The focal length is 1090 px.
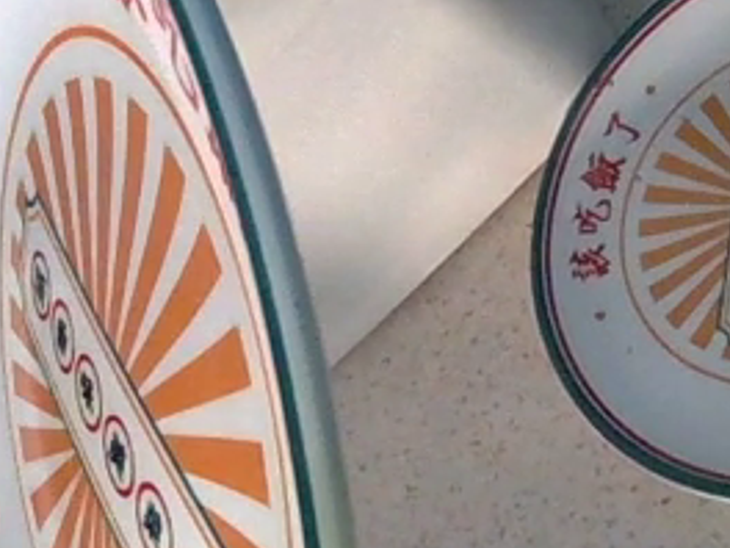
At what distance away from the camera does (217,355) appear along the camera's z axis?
0.120m

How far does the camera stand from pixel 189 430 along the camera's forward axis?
0.425ft

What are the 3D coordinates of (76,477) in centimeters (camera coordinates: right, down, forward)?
(-4.6, 3.2, 17.1)

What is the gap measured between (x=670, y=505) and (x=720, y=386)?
0.131 feet

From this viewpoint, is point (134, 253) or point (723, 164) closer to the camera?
point (134, 253)

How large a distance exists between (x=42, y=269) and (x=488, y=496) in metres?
0.249

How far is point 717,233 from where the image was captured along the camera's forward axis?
0.349 metres

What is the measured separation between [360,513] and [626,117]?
0.597 ft

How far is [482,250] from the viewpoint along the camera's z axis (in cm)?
42.6

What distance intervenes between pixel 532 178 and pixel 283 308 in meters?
0.350

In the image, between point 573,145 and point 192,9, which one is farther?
point 573,145

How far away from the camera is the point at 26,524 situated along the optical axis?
0.649ft

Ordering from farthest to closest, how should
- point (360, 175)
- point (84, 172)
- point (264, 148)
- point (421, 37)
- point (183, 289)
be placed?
point (360, 175) → point (421, 37) → point (84, 172) → point (183, 289) → point (264, 148)

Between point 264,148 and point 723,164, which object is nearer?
point 264,148

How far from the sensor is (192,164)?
118 mm

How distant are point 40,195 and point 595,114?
0.853 feet

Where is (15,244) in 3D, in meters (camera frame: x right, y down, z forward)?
(-0.059, -0.005, 0.183)

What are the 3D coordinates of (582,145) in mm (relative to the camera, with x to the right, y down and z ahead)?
(77, -46, 387)

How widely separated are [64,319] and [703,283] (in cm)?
23.8

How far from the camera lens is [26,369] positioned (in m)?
0.188

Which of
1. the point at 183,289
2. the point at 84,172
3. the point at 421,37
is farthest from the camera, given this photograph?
the point at 421,37

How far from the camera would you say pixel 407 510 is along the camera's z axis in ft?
1.356

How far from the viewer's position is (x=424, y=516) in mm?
407
